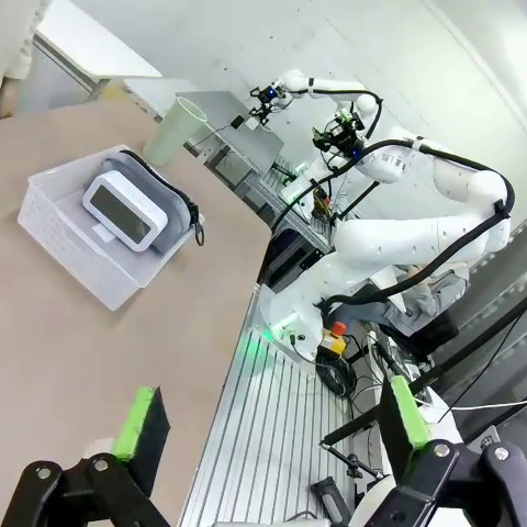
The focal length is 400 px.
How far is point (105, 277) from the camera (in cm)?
49.8
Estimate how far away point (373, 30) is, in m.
2.483
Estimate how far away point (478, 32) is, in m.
2.091
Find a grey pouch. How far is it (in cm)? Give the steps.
Location: (181, 211)
Edges: (121, 151), (182, 235)
Size in the image = √((182 - 121)² + (235 - 151)²) = 104 px
True size ≈ 17.9 cm
Depth = focal length · true size / size in the image = 400 · 17.9 / 104 = 68.8 cm
